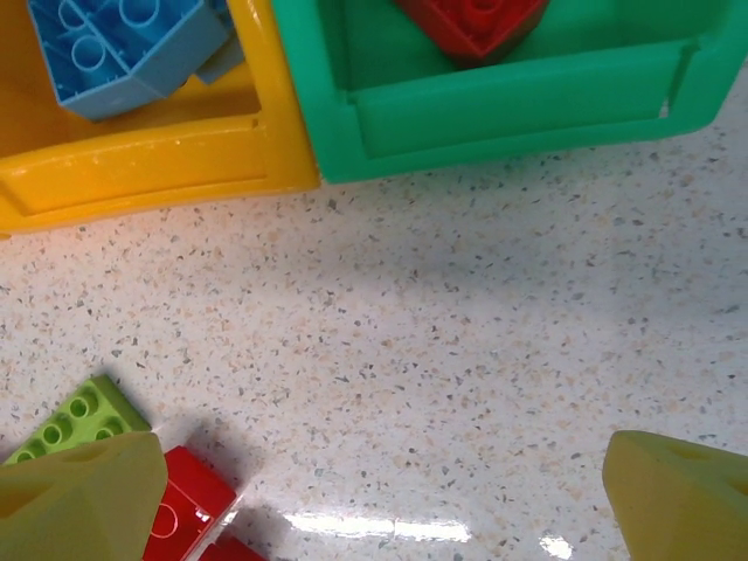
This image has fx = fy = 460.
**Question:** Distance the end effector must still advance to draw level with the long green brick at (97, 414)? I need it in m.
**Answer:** about 0.071m

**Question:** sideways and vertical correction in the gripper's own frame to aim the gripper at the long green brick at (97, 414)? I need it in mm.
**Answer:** left: 113mm; down: 54mm

